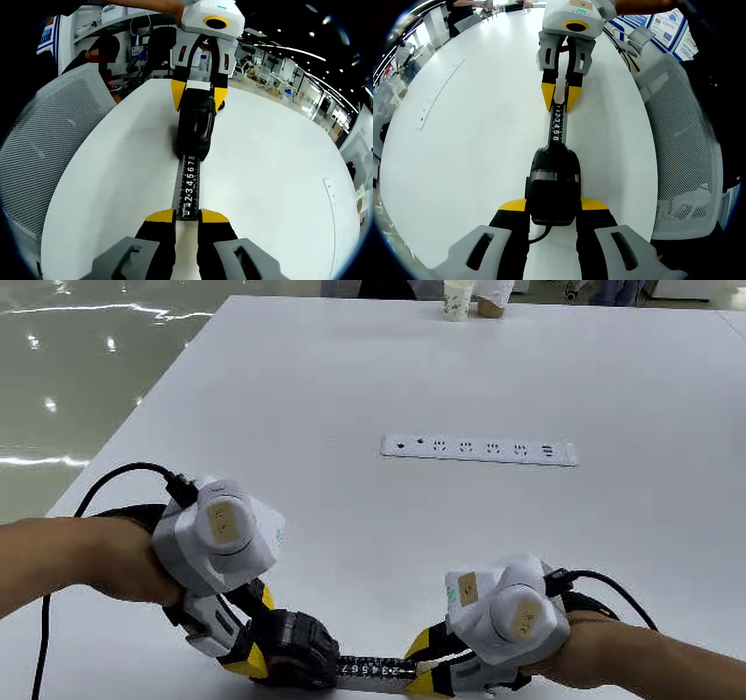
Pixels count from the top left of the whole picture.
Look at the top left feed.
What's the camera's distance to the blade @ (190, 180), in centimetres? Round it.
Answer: 14
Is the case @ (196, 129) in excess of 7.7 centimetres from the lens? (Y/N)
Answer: Y
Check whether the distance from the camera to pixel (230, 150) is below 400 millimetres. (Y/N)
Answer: Y
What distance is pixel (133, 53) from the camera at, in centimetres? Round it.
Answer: 185
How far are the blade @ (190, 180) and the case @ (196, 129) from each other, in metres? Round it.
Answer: 0.06
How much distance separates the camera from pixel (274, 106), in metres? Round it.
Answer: 0.43
